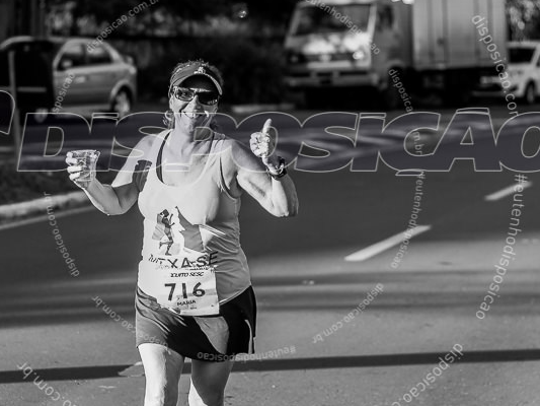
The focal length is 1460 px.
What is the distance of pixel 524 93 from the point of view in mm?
39224

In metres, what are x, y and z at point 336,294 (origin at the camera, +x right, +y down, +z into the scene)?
(0.45, 0.62, 9.94)

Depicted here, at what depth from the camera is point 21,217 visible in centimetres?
1467

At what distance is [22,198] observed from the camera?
50.3 feet

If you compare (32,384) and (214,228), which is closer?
(214,228)

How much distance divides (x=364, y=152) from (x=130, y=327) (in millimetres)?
13902

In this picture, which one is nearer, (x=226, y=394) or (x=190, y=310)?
(x=190, y=310)

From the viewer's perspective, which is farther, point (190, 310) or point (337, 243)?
point (337, 243)

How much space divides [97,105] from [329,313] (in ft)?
58.8

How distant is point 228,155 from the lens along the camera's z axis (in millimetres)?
4726

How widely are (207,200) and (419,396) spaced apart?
270 cm

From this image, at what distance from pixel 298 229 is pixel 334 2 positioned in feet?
73.1

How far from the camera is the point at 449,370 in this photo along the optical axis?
7637 mm

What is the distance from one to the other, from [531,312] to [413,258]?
2457 millimetres

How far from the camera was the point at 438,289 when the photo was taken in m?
10.3

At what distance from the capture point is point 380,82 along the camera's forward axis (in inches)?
1374

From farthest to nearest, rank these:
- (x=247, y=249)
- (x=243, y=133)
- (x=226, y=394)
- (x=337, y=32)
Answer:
(x=337, y=32)
(x=243, y=133)
(x=247, y=249)
(x=226, y=394)

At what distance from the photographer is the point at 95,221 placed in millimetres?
14235

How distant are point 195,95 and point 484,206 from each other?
11167 millimetres

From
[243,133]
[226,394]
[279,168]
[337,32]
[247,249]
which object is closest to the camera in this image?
[279,168]

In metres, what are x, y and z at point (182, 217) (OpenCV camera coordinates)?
(-0.28, 0.05, 4.73)

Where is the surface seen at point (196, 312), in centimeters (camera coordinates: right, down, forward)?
(-24, 35, 473)

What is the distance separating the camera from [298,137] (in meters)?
22.1
